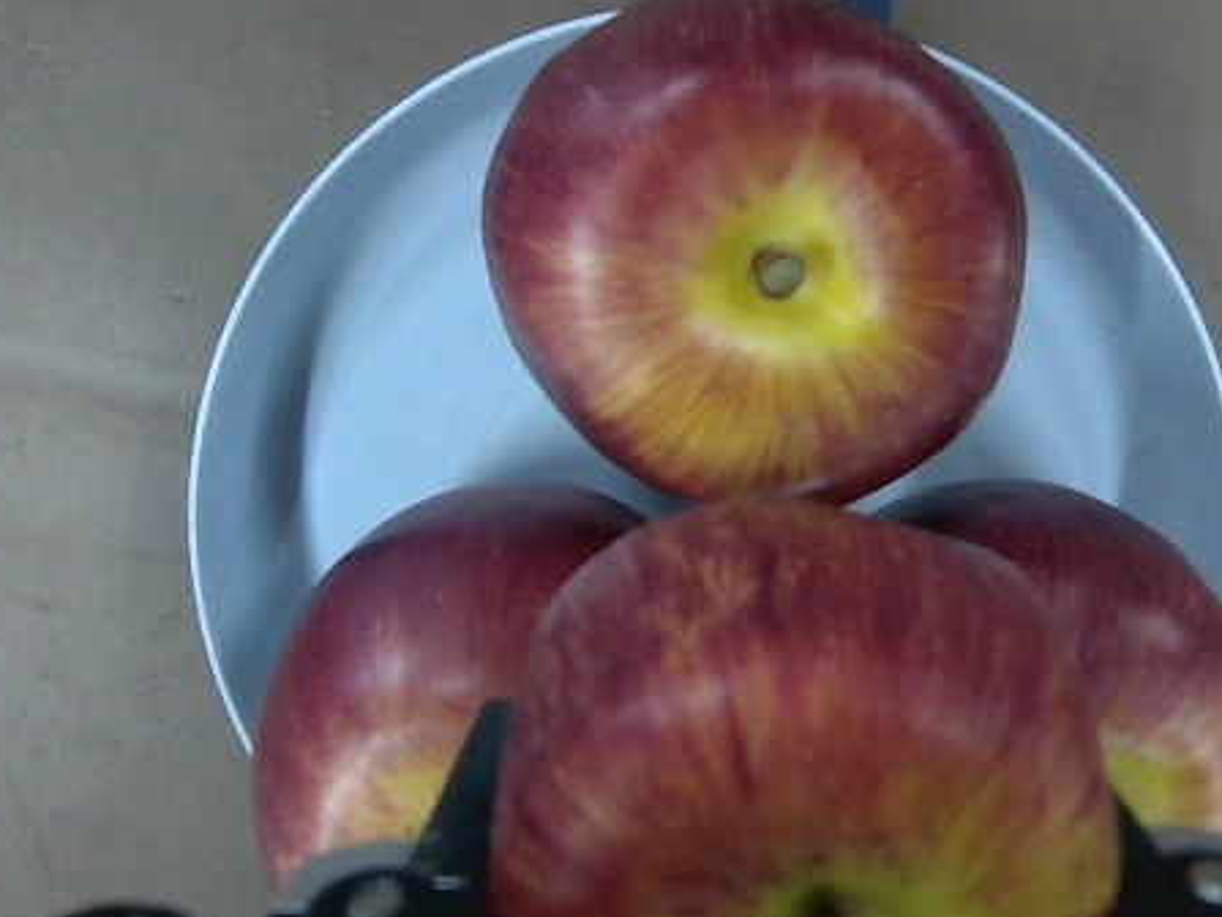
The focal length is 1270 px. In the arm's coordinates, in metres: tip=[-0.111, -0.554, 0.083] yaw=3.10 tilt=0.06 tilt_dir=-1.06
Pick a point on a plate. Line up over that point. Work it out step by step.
Plate: pixel (372, 386)
Going straight down, the gripper lands at: (745, 580)
Error right in the image ≈ -0.069 m
Error up in the image ≈ 0.041 m
Image right, in the arm's axes = (cos(yaw), sin(yaw)) = (cos(3.10), sin(3.10)) = (-0.999, 0.042)
Image up, in the arm's axes = (-sin(yaw), cos(yaw)) = (-0.042, -0.999)
Move = error right × image right + error up × image up = -0.069 × (-0.999, 0.042) + 0.041 × (-0.042, -0.999) = (0.067, -0.044) m
Target = tip + move = (-0.111, -0.554) + (0.067, -0.044) = (-0.044, -0.598) m
Distance to move = √(0.067² + (-0.044)²) = 0.080 m
Lined up before moving (within 0.02 m)? 0.080 ≥ 0.02, so no
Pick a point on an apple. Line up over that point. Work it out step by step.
Apple: pixel (754, 206)
Going straight down, the gripper lands at: (745, 580)
Error right in the image ≈ 0.001 m
Error up in the image ≈ 0.071 m
Image right, in the arm's axes = (cos(yaw), sin(yaw)) = (cos(3.10), sin(3.10)) = (-0.999, 0.042)
Image up, in the arm's axes = (-sin(yaw), cos(yaw)) = (-0.042, -0.999)
Move = error right × image right + error up × image up = 0.001 × (-0.999, 0.042) + 0.071 × (-0.042, -0.999) = (-0.004, -0.071) m
Target = tip + move = (-0.111, -0.554) + (-0.004, -0.071) = (-0.115, -0.625) m
Distance to move = √((-0.004)² + (-0.071)²) = 0.071 m
Lined up before moving (within 0.02 m)? 0.071 ≥ 0.02, so no
